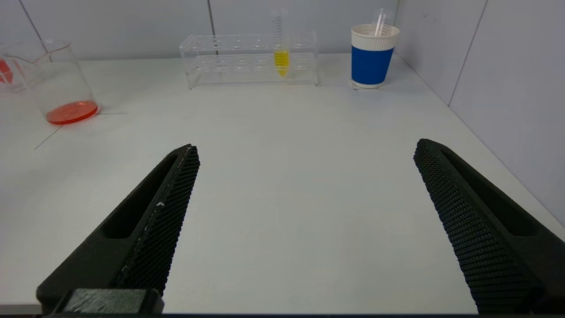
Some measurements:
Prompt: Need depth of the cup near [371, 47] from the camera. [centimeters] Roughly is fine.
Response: 45

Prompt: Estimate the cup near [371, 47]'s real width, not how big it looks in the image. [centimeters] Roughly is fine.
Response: 6

